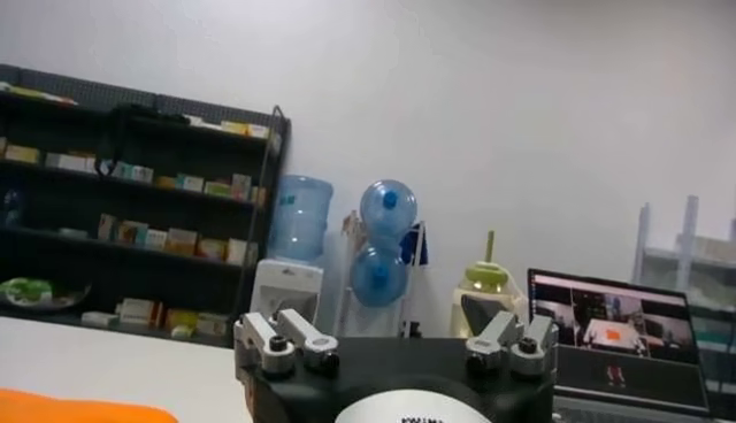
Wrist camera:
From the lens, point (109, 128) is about 1.8 m away.
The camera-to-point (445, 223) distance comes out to 2.2 m.
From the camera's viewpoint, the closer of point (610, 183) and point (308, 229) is point (308, 229).
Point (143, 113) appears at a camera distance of 1.8 m.
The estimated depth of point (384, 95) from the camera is 2.2 m.
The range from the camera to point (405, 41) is 2.2 m.
